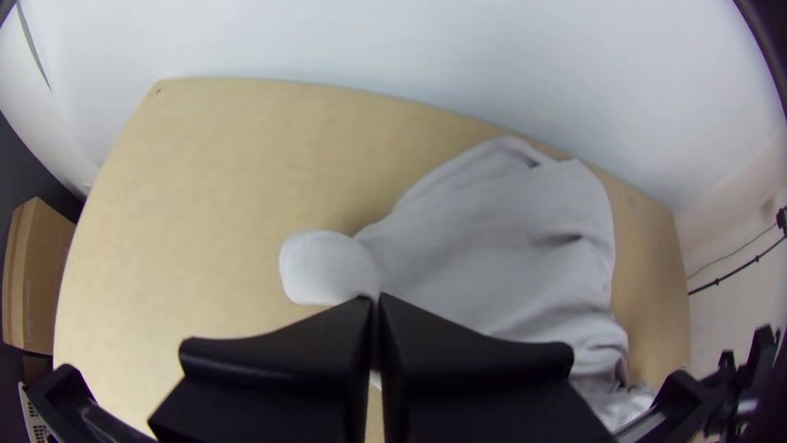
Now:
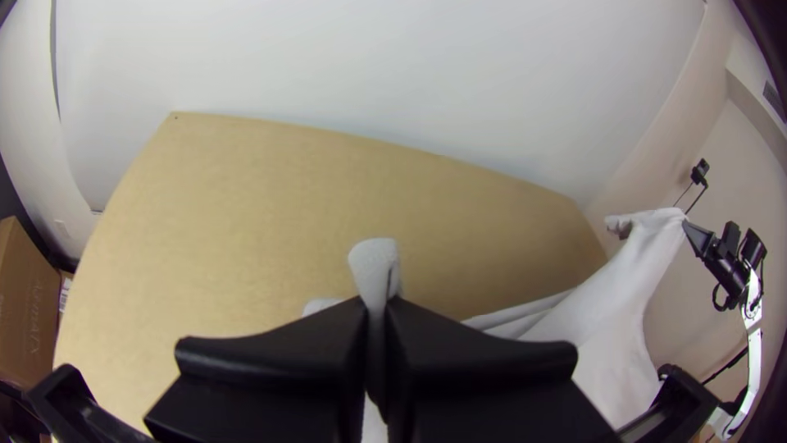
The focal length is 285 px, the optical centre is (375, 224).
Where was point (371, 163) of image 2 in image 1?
[425, 157]
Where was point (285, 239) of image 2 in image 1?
[264, 315]
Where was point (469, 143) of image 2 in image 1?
[570, 126]
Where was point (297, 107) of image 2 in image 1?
[316, 61]
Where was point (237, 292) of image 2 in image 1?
hidden
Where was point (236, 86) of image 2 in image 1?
[222, 41]
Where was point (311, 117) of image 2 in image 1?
[340, 74]
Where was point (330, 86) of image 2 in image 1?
[363, 29]
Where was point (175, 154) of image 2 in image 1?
[142, 157]
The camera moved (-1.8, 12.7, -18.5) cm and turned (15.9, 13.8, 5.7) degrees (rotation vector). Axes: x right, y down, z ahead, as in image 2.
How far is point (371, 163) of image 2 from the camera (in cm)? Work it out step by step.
Match in image 1: (425, 157)
Lens distortion: small
With the camera's turn undone = (425, 157) rotated by (-15.9, -13.8, -5.7) degrees = (352, 237)
Disparity in y = 237 - 163 = 74 px
Pixels from centre = 237 - 224 = 13 px
Depth = (focal length * move down - pixels from centre * move ahead) / disparity = (285 * 12.7 - 13 * (-18.5)) / 74 = (3619.5 - (-240.5)) / 74 = 3860 / 74 = 52.2 cm
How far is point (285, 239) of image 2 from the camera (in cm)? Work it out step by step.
Match in image 1: (264, 315)
Lens distortion: too large to triangulate
Depth by eye ~ 35.1 cm
